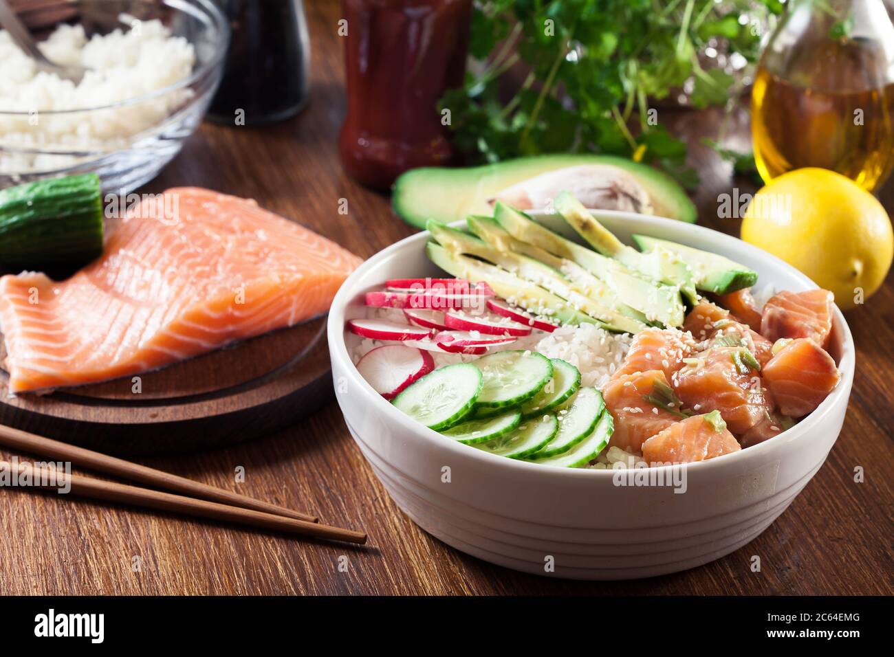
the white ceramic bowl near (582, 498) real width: 14.6 cm.
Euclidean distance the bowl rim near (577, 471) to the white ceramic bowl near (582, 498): 1.0 cm.
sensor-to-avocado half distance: 69.3 cm.
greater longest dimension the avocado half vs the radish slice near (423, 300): The avocado half.
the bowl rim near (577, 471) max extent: 17.0 cm.
